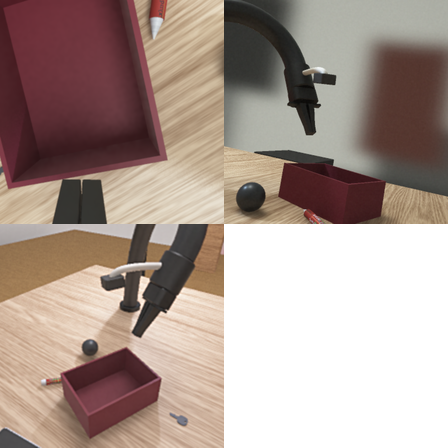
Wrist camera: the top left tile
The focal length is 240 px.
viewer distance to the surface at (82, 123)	27.1 cm
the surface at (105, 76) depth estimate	26.5 cm
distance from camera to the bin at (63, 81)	26.7 cm
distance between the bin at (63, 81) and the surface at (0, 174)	14.1 cm
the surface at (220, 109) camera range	26.7 cm
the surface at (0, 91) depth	21.6 cm
